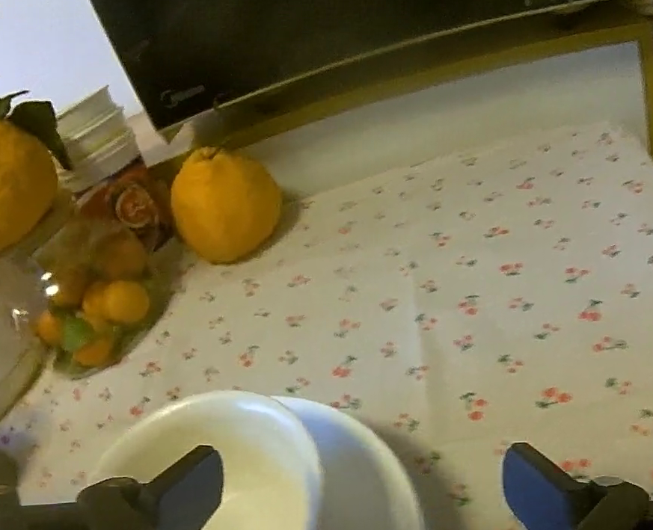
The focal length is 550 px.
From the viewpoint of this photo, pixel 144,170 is 0.516 m away.
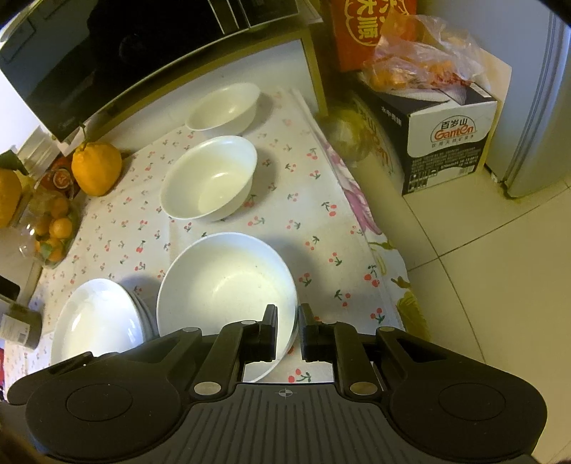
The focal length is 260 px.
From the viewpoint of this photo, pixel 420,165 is 0.513 m away.
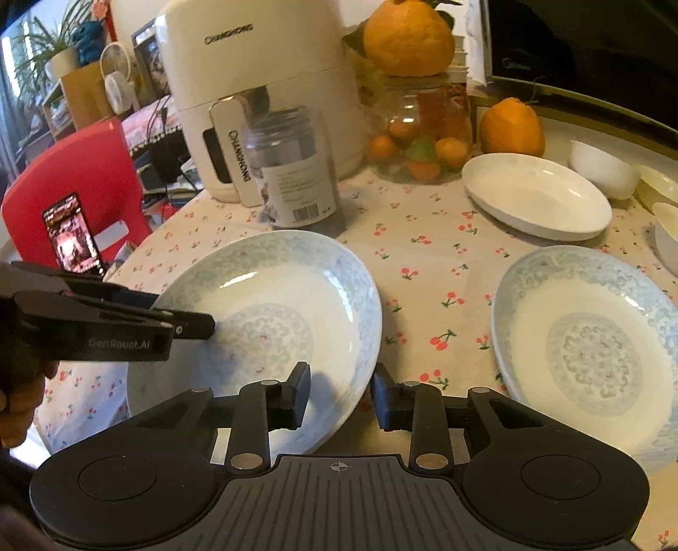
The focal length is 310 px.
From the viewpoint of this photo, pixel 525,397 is 0.149 m away.
